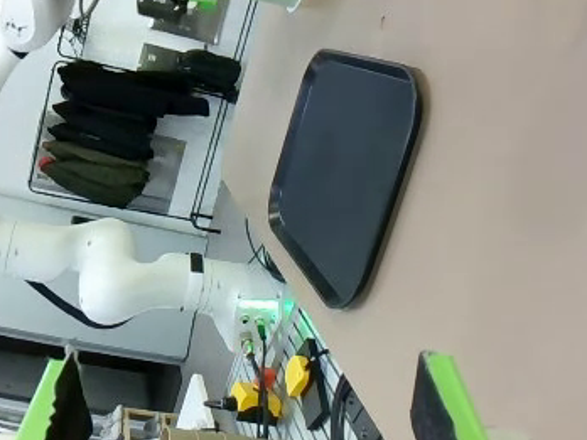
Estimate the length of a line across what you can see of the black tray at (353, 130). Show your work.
True size ≈ 26.6 cm
Opposite edges: (309, 281), (374, 59)
Apparent size = √((374 - 309)² + (281 - 59)²) = 231 px
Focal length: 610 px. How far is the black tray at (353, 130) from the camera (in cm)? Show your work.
Depth = focal length × true size / apparent size = 610 × 26.6 / 231 = 70.2 cm
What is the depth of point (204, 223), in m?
4.753
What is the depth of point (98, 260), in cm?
108.3
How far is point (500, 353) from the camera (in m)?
0.393
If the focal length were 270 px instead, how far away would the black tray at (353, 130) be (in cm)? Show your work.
Depth = focal length × true size / apparent size = 270 × 26.6 / 231 = 31.1 cm
